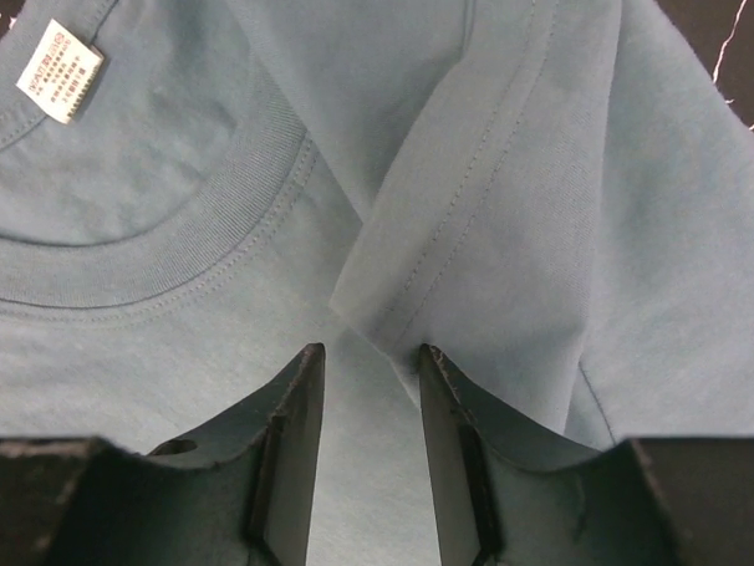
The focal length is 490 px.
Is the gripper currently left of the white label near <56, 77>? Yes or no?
No
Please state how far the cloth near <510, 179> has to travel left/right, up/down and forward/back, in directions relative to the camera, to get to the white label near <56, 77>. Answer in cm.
left: 14.2, up: 3.3, forward: 0.2
